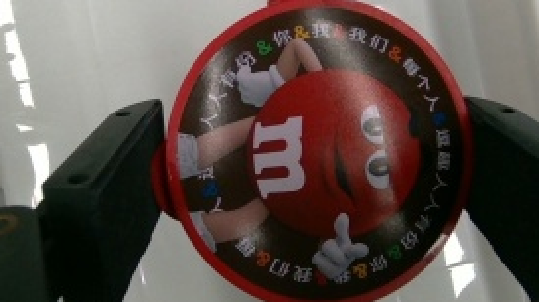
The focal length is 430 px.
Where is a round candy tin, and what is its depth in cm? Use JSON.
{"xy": [320, 154], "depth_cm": 8.5}
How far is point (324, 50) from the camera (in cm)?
7.4
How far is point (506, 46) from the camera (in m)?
0.15
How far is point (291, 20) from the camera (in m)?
0.07
